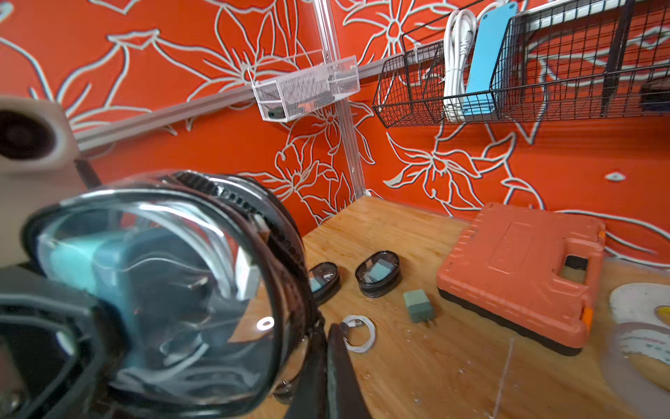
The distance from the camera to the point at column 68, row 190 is 12.3 centimetres.
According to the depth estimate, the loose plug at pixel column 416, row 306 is 41.4 centimetres from the camera.
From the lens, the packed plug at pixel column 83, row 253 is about 7.7 centimetres away.
